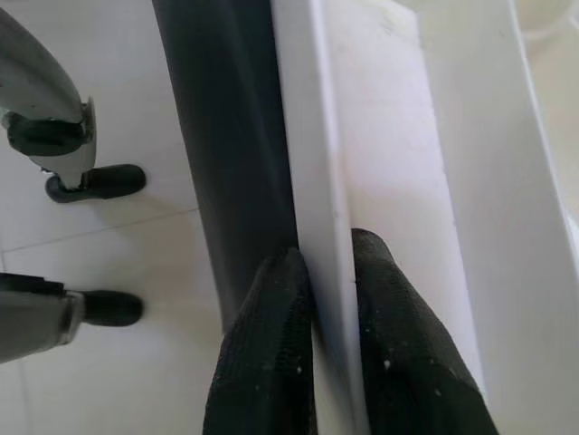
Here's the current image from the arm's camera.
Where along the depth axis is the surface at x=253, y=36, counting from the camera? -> About 11.5 cm
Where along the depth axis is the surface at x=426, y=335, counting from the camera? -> About 6.0 cm
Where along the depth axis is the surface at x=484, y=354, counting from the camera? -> About 14.4 cm
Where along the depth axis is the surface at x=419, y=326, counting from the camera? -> About 6.1 cm
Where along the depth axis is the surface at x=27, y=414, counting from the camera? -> About 60.3 cm
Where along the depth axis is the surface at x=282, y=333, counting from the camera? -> About 6.1 cm
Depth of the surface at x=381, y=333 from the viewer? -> About 6.1 cm
